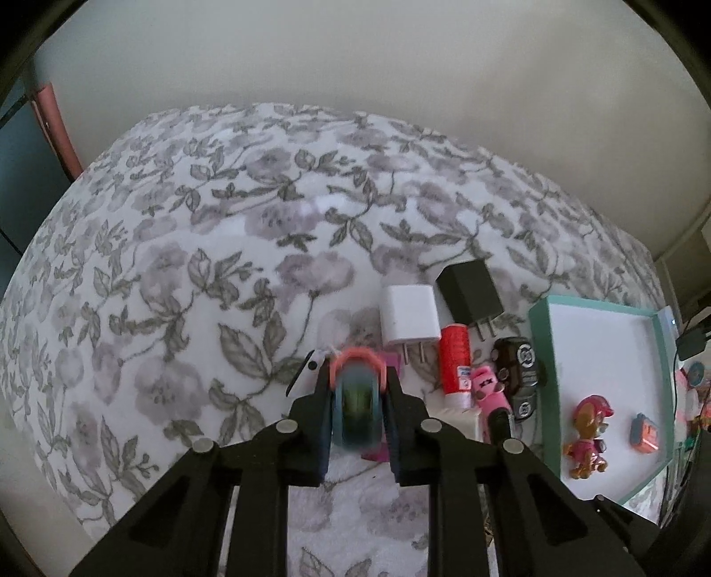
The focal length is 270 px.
**Question:** At what distance from the camera does the floral cloth at column 178, row 289 appear? In cm, please.
**Answer:** It's roughly 21.2 cm from the lens.

**Question:** Who's farther from the camera here, the blue-and-pink toy at column 356, row 402 or the spot at column 537, row 425?
**Answer:** The spot at column 537, row 425 is deeper.

**Question:** 20 cm — is the spot at column 449, row 189 closer than that to the camera?
**Answer:** Nope

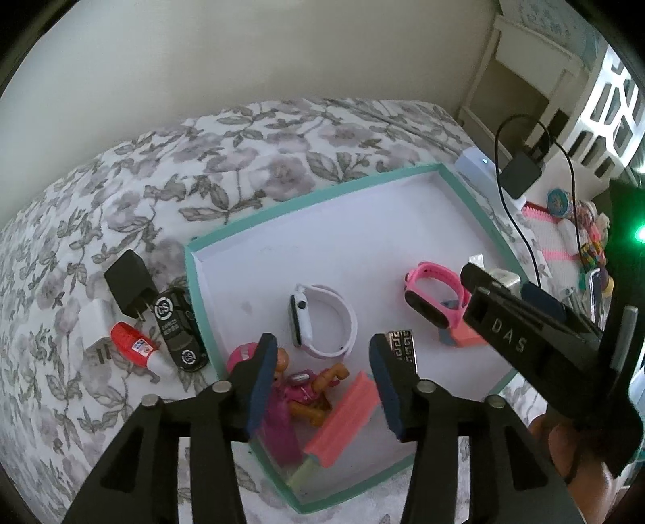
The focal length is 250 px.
**Question:** At what distance from the camera does the teal-rimmed box at column 194, row 282 appear? In cm, please.
**Answer:** It's roughly 17.6 cm from the lens.

**Question:** Who's farther from the camera here, the spot at column 141, row 119 or the white watch at column 323, row 319?
**Answer:** The spot at column 141, row 119 is deeper.

**Question:** 40 cm — is the spot at column 183, row 221 closer than that to the camera?
**Answer:** Yep

